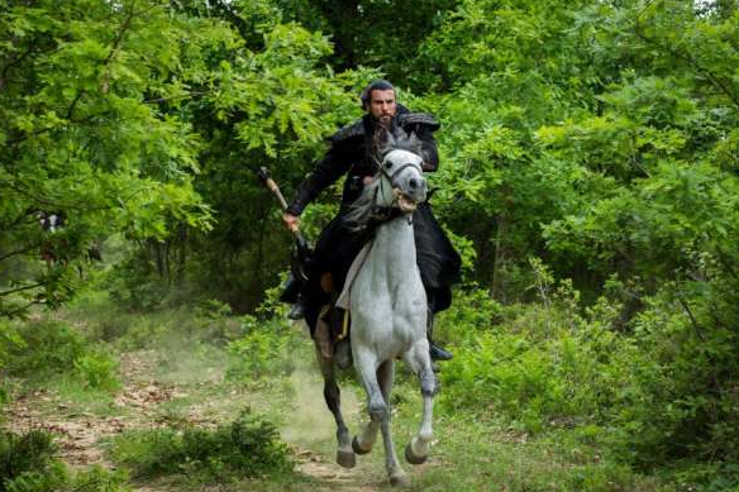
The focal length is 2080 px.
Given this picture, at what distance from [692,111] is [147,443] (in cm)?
749

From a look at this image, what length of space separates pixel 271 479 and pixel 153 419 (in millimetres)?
7528

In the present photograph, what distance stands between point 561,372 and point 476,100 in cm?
999

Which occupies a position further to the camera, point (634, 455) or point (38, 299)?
point (634, 455)

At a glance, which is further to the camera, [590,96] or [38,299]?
[590,96]

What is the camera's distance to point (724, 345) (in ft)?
56.6

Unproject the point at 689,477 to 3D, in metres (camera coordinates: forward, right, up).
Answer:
(16.66, 2.56, -1.86)

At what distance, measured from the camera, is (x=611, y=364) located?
23.6 m

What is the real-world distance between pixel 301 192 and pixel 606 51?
4.83 meters

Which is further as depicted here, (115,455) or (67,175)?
(115,455)

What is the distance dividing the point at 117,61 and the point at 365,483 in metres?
8.45

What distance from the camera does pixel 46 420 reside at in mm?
26131

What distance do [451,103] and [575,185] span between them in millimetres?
2808

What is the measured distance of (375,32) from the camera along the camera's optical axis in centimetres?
3987

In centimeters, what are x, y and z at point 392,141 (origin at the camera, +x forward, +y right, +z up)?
(1793, 20, 91)

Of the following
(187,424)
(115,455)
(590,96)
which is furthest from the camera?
(590,96)

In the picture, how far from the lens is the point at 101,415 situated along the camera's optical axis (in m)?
27.1

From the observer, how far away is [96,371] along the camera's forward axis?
24275 millimetres

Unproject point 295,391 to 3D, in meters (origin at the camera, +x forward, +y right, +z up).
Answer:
(29.11, -1.04, -2.04)

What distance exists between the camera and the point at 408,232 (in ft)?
57.5

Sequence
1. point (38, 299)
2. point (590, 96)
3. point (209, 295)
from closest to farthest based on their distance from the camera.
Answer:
point (38, 299)
point (590, 96)
point (209, 295)

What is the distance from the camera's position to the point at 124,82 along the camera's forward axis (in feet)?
43.7

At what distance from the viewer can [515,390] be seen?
24580 millimetres
